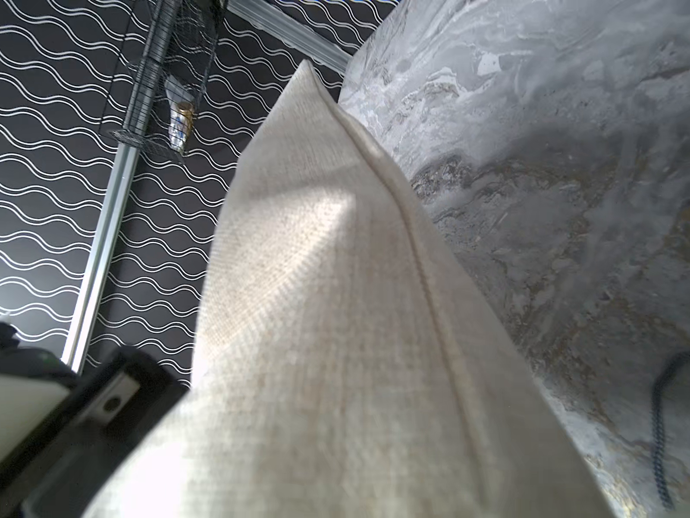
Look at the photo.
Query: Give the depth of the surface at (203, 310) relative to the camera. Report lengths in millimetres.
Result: 94mm from the camera.
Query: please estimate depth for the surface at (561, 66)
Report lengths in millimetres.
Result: It's about 214mm away.
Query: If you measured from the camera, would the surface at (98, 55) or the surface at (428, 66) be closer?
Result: Looks like the surface at (428, 66).
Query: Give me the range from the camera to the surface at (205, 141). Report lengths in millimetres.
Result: Somewhere near 657mm.
